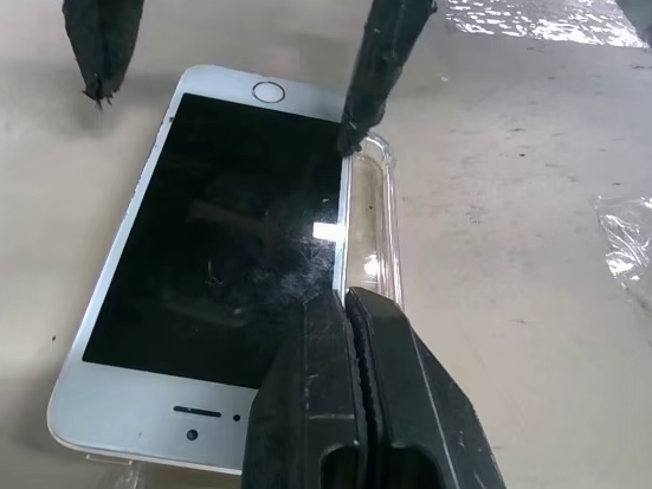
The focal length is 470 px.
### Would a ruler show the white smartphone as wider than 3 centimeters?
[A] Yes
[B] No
[A] Yes

